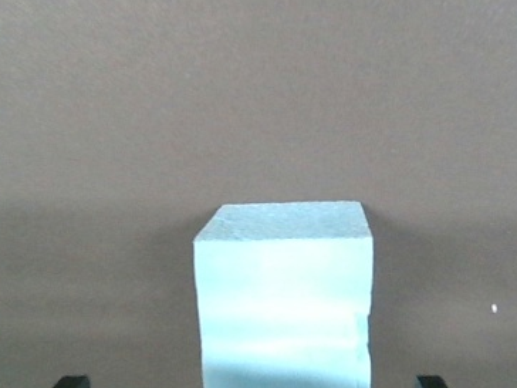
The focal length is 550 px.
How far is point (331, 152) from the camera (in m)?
0.23
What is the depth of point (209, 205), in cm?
23.7
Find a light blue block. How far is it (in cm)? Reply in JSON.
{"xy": [281, 269], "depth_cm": 17.6}
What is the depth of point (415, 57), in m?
0.22
